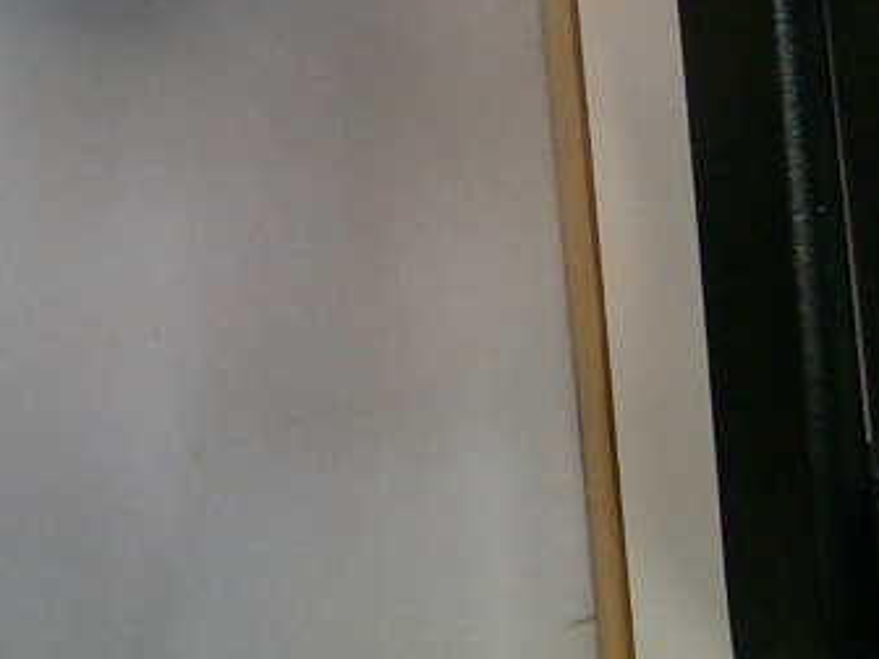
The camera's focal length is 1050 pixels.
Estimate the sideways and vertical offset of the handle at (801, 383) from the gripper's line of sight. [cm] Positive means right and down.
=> (3.6, -1.5)
